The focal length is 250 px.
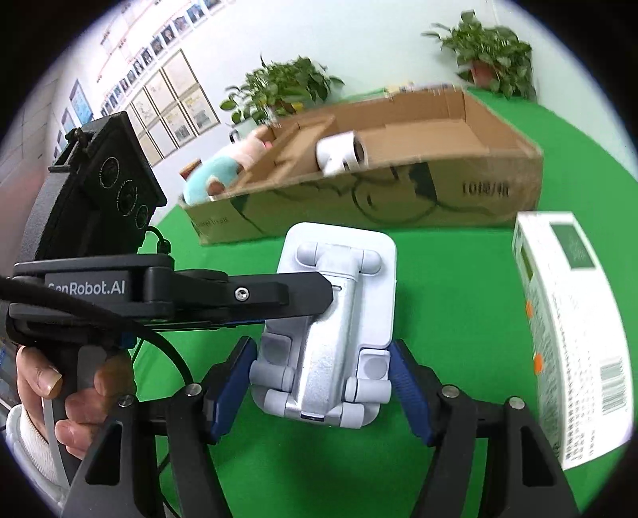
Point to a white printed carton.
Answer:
[570,319]

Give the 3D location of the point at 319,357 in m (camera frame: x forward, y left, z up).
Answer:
(0.102, 0.001, -0.036)

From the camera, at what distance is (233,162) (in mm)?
278

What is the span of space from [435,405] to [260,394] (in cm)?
8.1

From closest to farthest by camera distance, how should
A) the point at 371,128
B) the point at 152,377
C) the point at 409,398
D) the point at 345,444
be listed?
1. the point at 409,398
2. the point at 345,444
3. the point at 152,377
4. the point at 371,128

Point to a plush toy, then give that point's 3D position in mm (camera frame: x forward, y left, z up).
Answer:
[215, 175], at (258, 126, 120)

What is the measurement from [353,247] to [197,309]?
80 millimetres

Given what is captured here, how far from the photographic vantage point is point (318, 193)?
20.4 centimetres

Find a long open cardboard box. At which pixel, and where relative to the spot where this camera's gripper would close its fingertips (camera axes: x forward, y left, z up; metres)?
(399, 191), offset (0.051, -0.062, 0.103)

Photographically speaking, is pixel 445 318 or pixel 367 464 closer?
pixel 367 464

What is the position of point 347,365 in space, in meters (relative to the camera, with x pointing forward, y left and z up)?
(0.107, -0.012, -0.042)

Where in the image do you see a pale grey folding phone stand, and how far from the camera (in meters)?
(343, 303), 0.108 meters

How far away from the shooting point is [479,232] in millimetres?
179

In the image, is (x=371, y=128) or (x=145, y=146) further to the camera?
(x=145, y=146)

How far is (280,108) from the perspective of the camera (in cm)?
79.9

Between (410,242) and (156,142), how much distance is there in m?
1.990

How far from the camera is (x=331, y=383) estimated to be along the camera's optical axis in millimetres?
100

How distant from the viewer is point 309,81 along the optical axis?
776mm

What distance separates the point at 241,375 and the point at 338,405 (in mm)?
47

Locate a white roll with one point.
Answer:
[339, 154]

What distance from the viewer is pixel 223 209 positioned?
24.9 cm

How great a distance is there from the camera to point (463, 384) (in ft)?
0.377
